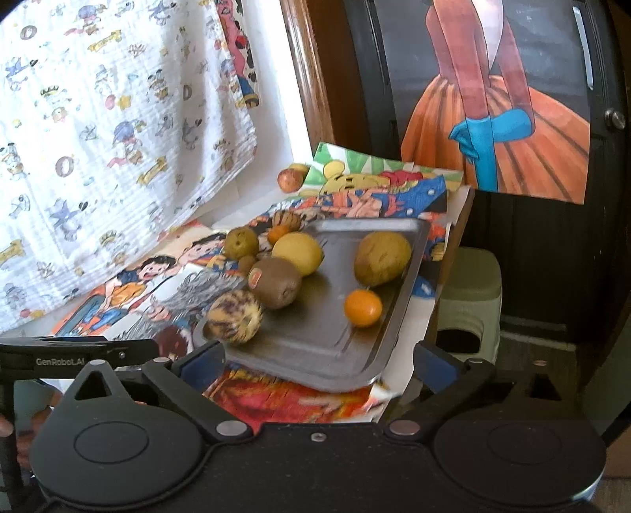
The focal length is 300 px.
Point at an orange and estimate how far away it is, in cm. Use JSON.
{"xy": [363, 308], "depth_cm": 25.6}
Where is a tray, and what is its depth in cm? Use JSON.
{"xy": [316, 355], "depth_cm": 24.8}
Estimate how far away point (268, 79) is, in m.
0.663
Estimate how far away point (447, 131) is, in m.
0.725
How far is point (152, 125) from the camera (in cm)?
42.4
